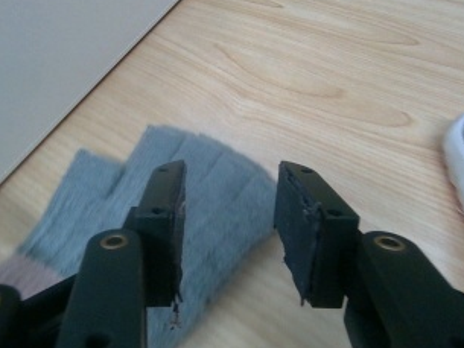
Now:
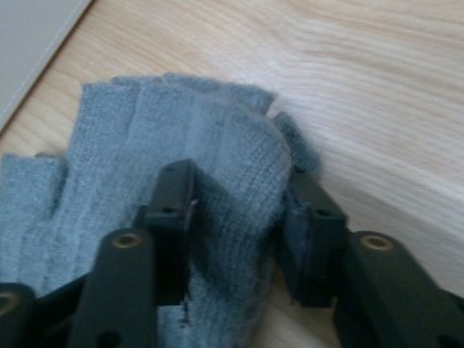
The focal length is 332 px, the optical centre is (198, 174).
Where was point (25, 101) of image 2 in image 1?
[52, 132]
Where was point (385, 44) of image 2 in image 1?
[286, 117]
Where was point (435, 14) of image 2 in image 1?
[311, 104]
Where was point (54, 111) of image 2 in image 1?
[74, 141]
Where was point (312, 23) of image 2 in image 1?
[247, 102]
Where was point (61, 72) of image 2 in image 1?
[82, 116]
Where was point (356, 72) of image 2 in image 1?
[270, 130]
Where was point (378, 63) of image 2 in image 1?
[282, 126]
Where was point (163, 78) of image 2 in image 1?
[156, 125]
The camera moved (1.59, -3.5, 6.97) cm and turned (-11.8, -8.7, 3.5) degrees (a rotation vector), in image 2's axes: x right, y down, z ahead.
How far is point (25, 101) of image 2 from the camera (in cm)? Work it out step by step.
Match in image 1: (52, 132)
Lens distortion: small
Without the rotation = (52, 132) rotated by (11.8, 8.7, -3.5) degrees = (100, 72)
Shift in x = 100 - 25 = 75 px
Pixels from centre = 100 - 198 = -98 px
Depth = (focal length · move right - pixels from centre · move ahead) / shift = (332 · 1.59 - (-98) · 6.97) / 75 = (527.88 - (-683.06)) / 75 = 1210.94 / 75 = 16.1 cm
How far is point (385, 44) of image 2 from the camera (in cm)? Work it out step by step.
Match in image 1: (286, 117)
Lens distortion: small
Without the rotation = (286, 117) rotated by (11.8, 8.7, -3.5) degrees = (344, 30)
Shift in x = 344 - 385 = -41 px
Pixels from centre = 344 - 198 = 146 px
Depth = (focal length · move right - pixels from centre · move ahead) / shift = (332 · 1.59 - 146 · 6.97) / (-41) = (527.88 - 1017.62) / (-41) = -489.74 / (-41) = 11.9 cm
